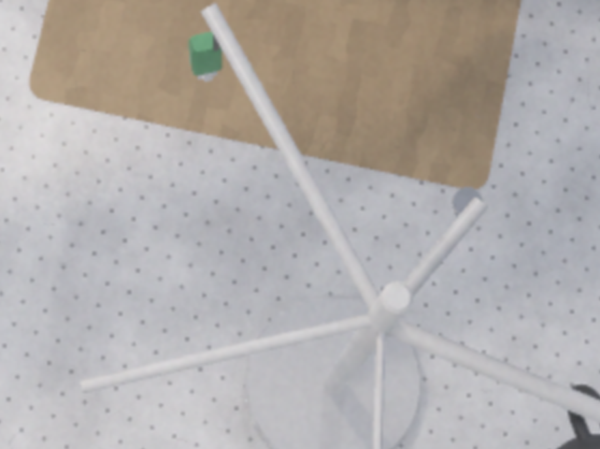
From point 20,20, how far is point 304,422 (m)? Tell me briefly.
About 0.40 meters.

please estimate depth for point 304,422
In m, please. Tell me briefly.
1.19 meters or so.

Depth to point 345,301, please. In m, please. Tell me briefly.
About 1.21 meters from the camera.

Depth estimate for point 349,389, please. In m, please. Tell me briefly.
Maybe 1.20 meters.

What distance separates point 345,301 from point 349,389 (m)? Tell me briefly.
roughly 0.07 meters

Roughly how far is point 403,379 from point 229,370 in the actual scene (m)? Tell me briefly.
0.14 meters or so.

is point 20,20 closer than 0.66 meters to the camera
no

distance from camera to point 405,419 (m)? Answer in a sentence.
The depth is 1.19 meters.

